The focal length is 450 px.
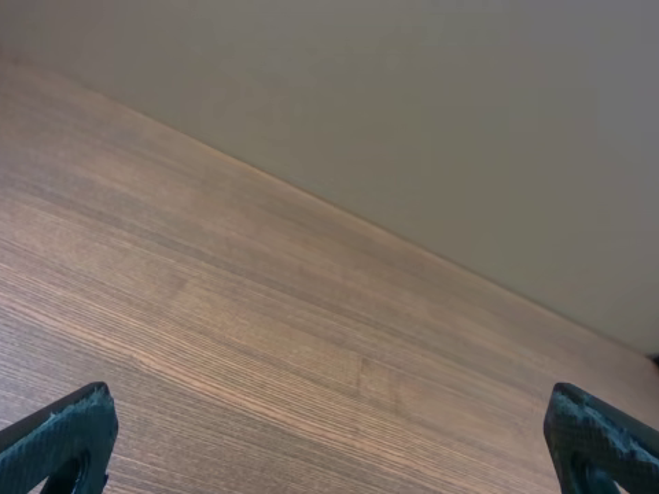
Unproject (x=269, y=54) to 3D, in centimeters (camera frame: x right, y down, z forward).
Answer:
(-7.3, -23.6, 54.6)

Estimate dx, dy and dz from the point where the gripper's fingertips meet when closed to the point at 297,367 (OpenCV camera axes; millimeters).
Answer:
(-26, 60, 255)

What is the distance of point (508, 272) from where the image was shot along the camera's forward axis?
664mm

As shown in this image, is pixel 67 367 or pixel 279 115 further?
pixel 279 115

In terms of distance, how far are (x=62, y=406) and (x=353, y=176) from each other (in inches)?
21.81

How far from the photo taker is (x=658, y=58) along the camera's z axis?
49.8cm

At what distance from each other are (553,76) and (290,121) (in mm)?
325

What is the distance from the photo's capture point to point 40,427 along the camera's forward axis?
0.239 feet

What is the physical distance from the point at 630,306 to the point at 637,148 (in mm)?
257

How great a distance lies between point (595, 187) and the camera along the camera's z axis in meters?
0.584

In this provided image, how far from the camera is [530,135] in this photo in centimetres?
55.9

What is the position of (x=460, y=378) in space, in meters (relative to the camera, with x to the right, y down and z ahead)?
(0.129, 0.129, 0.436)

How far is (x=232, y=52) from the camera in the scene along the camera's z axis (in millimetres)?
550

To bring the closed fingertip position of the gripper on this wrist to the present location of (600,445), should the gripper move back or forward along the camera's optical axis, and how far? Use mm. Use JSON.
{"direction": "back", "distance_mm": 19}

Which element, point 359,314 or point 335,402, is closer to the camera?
point 335,402

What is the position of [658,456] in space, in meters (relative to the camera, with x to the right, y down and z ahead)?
(0.048, 0.031, 0.064)

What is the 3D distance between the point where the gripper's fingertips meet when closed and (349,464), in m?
0.232

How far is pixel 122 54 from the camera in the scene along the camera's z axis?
565mm

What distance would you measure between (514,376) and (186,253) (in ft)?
1.202

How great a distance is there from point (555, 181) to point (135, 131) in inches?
21.41

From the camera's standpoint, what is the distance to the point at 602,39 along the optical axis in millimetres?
495

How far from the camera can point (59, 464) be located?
0.254ft

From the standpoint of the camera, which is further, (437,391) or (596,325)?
(596,325)

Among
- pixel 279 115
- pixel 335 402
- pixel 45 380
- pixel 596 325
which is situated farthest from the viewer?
pixel 596 325

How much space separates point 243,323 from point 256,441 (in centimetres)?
10.5

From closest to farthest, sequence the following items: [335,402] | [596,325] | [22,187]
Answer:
[335,402], [22,187], [596,325]

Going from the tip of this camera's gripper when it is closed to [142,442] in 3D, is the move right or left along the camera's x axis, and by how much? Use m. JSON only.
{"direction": "left", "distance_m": 0.105}
